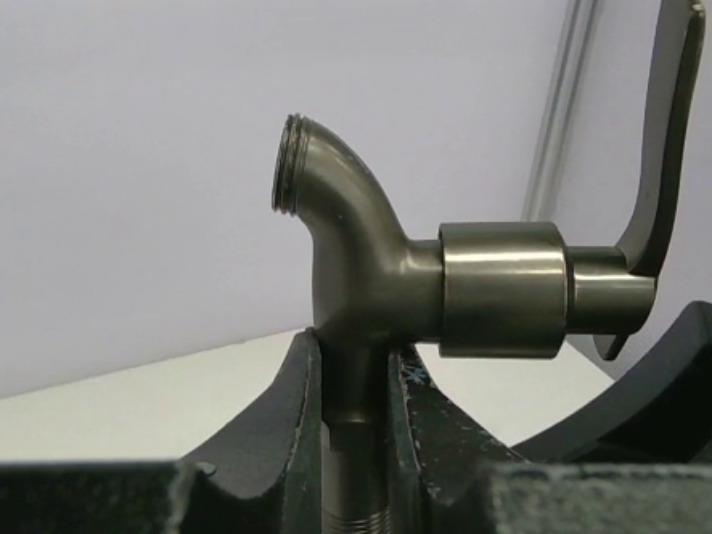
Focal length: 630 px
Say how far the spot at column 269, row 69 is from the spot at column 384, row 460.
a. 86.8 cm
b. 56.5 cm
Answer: b
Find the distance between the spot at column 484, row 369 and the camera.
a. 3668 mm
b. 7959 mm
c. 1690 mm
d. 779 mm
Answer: d
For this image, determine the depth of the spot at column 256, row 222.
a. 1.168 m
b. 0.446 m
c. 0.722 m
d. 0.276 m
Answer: c
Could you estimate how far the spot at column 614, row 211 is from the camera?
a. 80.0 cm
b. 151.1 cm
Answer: a
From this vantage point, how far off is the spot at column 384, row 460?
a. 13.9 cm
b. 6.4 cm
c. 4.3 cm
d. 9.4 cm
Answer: a
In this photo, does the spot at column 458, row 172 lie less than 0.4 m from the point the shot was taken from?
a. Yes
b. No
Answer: b
